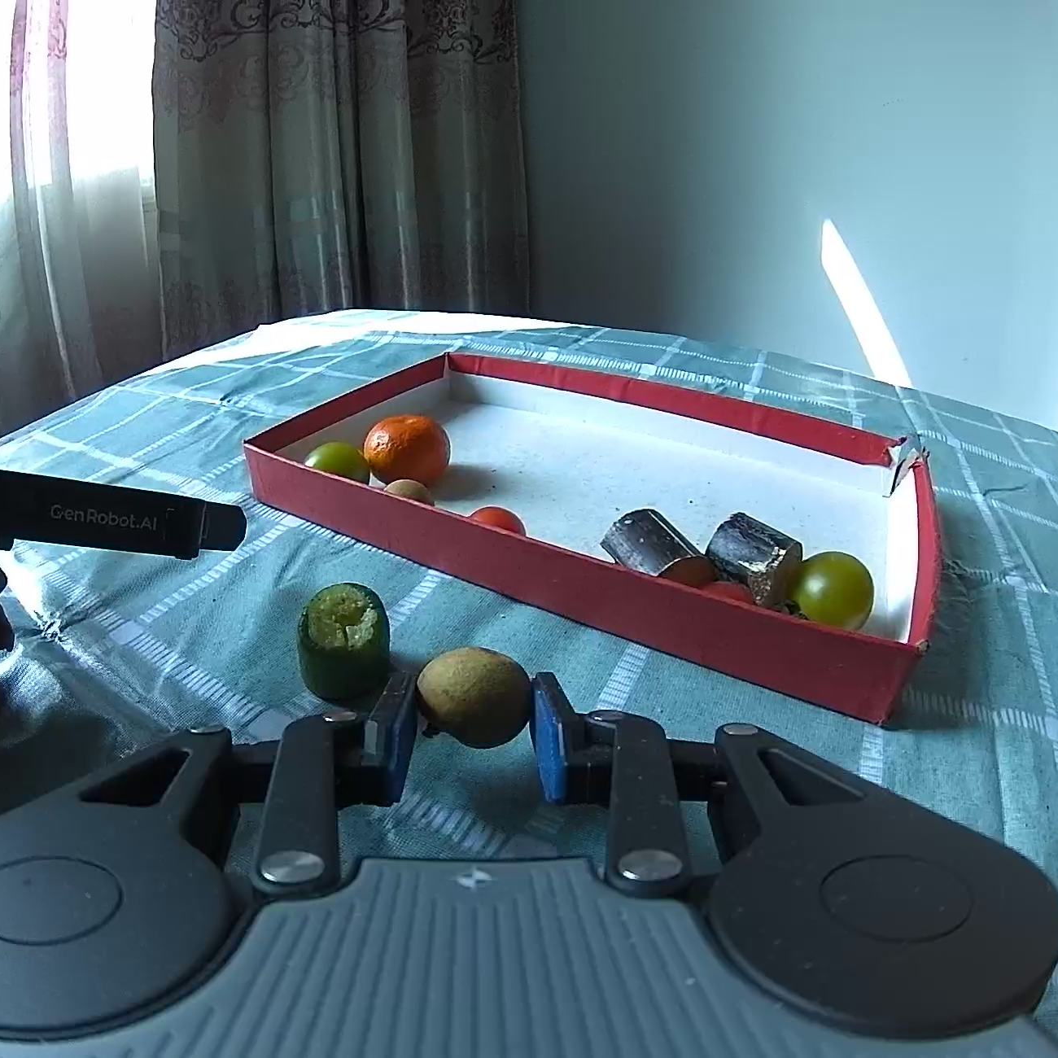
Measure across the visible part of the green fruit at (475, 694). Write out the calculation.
True size ~ 2.1 cm
Opposite edges: (452, 735), (499, 653)
Size in the image = sqrt((499 - 452)**2 + (735 - 653)**2) = 95 px
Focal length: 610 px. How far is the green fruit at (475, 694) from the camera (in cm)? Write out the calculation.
Depth = focal length * true size / size in the image = 610 * 2.1 / 95 = 13.5 cm
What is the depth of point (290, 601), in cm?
24.2
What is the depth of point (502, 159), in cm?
118.7
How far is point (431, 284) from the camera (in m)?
1.19
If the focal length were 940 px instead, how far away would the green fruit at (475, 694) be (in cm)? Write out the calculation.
Depth = focal length * true size / size in the image = 940 * 2.1 / 95 = 20.8 cm
